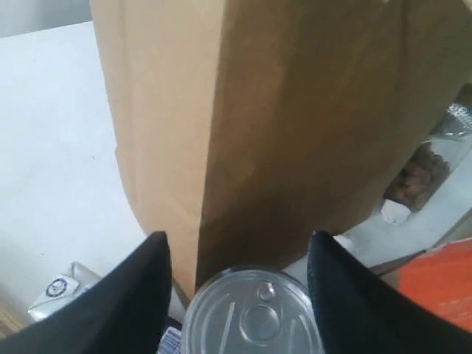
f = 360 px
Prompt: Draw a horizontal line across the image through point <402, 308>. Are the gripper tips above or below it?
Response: Above

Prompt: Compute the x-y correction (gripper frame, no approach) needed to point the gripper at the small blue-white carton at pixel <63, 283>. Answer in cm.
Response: Left 12.0 centimetres, down 9.6 centimetres

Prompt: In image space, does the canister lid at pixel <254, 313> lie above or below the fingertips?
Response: Below

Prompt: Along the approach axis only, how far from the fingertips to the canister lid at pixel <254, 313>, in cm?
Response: 4.4 centimetres

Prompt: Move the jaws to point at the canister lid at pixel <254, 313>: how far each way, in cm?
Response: Right 0.9 centimetres, down 6.5 centimetres

